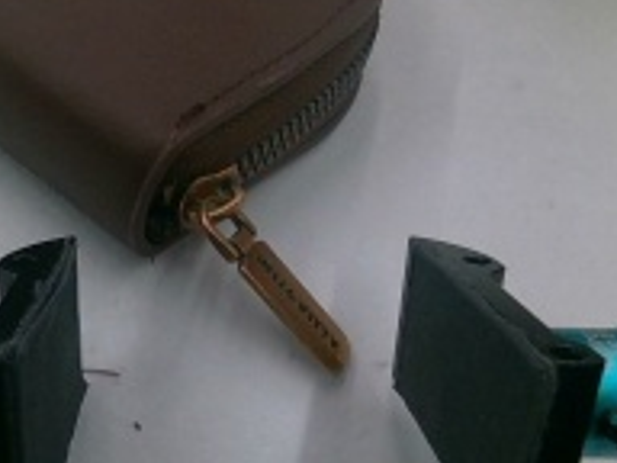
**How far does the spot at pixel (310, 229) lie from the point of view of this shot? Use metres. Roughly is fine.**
The spot at pixel (310, 229) sits about 0.13 metres away.

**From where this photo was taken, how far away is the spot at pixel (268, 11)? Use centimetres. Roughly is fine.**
It's about 12 centimetres away.

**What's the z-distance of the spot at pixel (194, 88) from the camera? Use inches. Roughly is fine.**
About 4 inches from the camera.

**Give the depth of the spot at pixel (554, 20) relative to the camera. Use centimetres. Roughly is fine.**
Somewhere near 18 centimetres.

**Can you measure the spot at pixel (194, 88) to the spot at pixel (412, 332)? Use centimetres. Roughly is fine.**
Just about 5 centimetres.

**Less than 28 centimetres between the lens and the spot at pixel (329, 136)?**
Yes.

